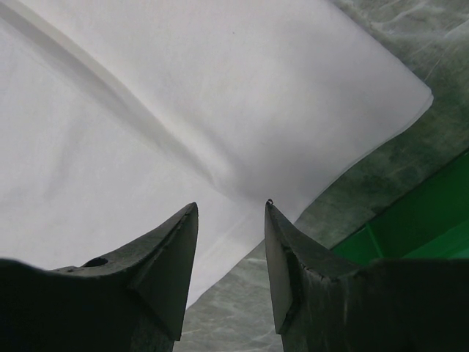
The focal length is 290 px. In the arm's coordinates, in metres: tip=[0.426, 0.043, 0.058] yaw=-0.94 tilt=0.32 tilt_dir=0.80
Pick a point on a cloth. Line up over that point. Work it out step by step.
Cloth: pixel (145, 108)
Going straight down, the gripper lands at: (236, 167)
Error right in the image ≈ -0.052 m
Error up in the image ≈ 0.039 m
Image right, in the arm's axes = (cos(yaw), sin(yaw)) = (cos(-0.94), sin(-0.94)) = (0.590, -0.808)
Image up, in the arm's axes = (-sin(yaw), cos(yaw)) = (0.808, 0.590)
Move = error right × image right + error up × image up = -0.052 × (0.590, -0.808) + 0.039 × (0.808, 0.590) = (0.001, 0.065) m
New position = tip + move = (0.426, 0.043) + (0.001, 0.065) = (0.427, 0.108) m
Length of the move = √(0.001² + 0.065²) = 0.065 m
Lined up before moving (within 0.02 m)? 0.065 ≥ 0.02, so no
